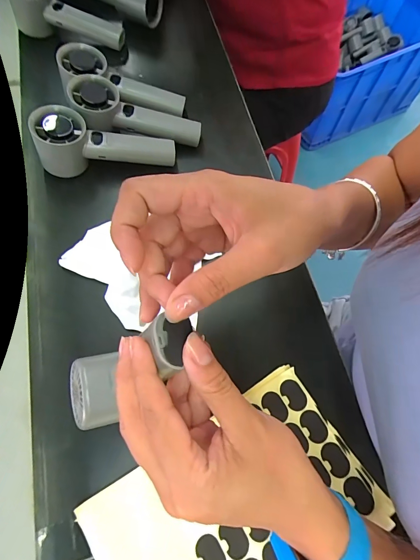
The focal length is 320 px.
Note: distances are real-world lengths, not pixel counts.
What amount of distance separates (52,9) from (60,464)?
22.30 inches

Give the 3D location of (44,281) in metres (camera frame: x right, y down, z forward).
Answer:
(-0.176, 0.001, 0.337)

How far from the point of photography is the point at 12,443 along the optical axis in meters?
0.282

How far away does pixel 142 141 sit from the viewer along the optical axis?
0.385 meters

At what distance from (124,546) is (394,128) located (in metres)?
1.924

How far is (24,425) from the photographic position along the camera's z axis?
0.287m

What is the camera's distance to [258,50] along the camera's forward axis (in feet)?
1.988

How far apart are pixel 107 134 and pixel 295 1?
1.368 ft

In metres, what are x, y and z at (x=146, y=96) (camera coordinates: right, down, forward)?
(-0.081, -0.236, 0.406)

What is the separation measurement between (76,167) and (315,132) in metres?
1.176

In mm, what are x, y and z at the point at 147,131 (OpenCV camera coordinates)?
(-77, -183, 390)

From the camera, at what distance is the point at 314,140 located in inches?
52.42

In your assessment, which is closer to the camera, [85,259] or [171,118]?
[85,259]

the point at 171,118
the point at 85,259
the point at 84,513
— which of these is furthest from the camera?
the point at 171,118

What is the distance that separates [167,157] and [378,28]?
5.407 ft

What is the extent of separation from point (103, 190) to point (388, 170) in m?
0.319

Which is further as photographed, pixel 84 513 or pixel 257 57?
pixel 257 57

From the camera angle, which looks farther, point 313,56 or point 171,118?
point 313,56

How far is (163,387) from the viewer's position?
164mm

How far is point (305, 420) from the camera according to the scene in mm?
301

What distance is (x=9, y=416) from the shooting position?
292 millimetres

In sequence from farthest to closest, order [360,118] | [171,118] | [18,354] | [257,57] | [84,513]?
[360,118] → [257,57] → [171,118] → [18,354] → [84,513]

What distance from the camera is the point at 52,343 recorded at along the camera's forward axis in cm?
32.0
